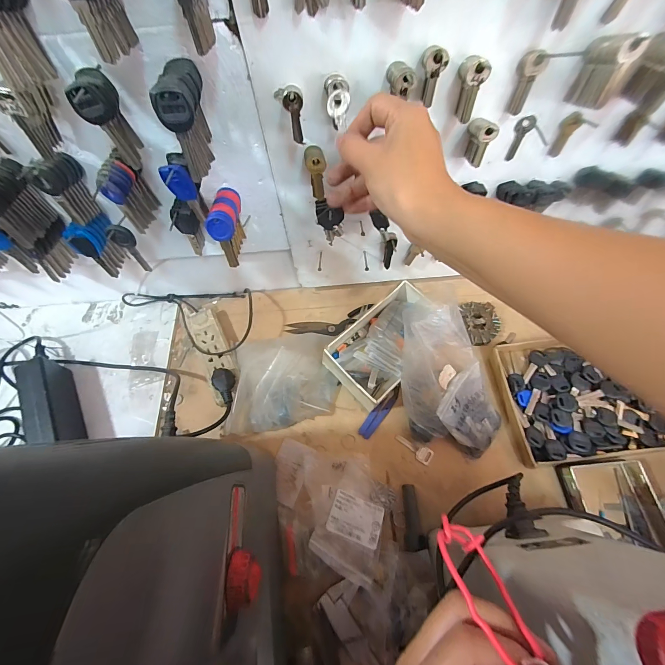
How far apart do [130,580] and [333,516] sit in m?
0.30

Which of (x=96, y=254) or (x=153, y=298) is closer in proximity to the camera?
(x=96, y=254)

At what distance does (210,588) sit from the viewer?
0.25m

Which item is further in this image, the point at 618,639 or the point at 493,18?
the point at 493,18

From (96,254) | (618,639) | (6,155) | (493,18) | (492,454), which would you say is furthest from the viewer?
(492,454)

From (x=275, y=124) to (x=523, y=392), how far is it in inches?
19.54

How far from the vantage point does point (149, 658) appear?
176 mm

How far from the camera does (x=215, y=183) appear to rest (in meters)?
0.38

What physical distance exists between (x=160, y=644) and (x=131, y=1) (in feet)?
1.43

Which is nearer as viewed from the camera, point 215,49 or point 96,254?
point 215,49

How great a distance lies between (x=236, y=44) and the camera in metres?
0.27

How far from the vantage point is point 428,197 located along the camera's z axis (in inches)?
7.56

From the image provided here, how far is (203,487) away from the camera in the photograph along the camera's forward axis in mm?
250

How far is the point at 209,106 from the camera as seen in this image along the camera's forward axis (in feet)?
1.02

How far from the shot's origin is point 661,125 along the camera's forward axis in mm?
346

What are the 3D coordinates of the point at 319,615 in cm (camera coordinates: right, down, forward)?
(-1.6, 34.8, 39.5)

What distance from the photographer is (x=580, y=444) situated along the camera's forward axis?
455mm

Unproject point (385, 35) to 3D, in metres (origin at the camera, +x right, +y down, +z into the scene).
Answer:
(0.044, -0.246, 0.266)

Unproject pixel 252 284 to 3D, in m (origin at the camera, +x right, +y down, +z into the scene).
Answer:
(-0.150, -0.090, 0.601)

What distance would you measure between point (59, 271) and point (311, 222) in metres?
0.34

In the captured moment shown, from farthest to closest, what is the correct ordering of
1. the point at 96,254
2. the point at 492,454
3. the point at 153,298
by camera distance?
the point at 153,298 → the point at 492,454 → the point at 96,254

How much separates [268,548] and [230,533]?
117 mm

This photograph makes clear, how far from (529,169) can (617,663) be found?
1.453 feet
